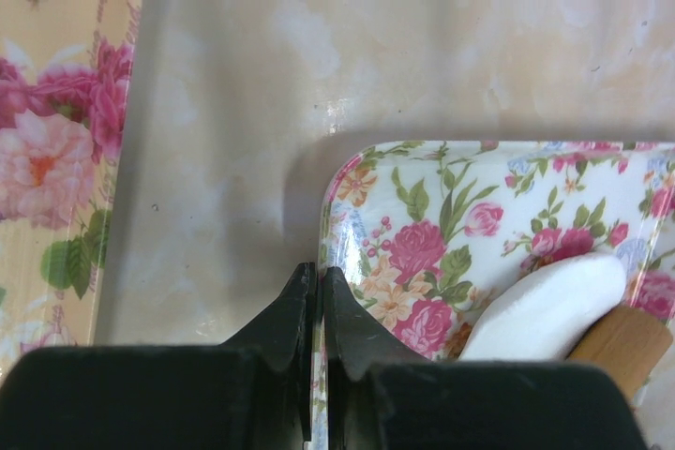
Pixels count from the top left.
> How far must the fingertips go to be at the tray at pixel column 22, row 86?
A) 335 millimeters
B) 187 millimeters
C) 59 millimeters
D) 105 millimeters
D)
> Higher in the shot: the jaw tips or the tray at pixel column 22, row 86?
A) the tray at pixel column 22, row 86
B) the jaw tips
A)
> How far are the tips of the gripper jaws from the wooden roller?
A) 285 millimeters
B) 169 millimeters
B)
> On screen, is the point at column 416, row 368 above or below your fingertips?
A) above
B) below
B)
